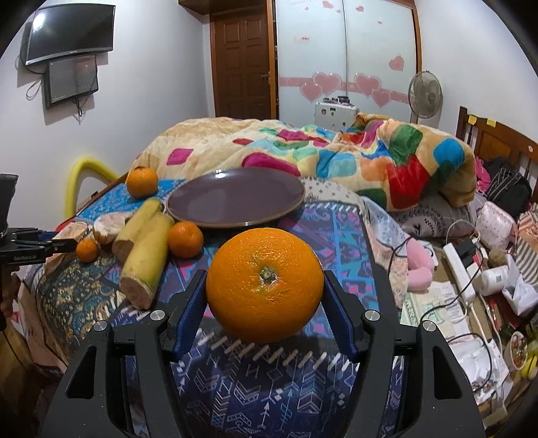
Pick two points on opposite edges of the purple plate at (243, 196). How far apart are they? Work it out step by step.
Real size: about 18.9 cm
Opposite edges: (167, 206), (304, 189)
Size in the image = sqrt((304 - 167)^2 + (206 - 189)^2) = 138 px
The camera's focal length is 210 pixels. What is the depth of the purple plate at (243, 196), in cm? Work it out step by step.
Depth = focal length * real size / size in the image = 210 * 18.9 / 138 = 28.8 cm
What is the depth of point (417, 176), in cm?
43.1
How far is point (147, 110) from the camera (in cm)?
142.6
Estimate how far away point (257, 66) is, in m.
2.07
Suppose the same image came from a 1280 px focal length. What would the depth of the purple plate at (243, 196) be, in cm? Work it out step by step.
Depth = focal length * real size / size in the image = 1280 * 18.9 / 138 = 175.3 cm
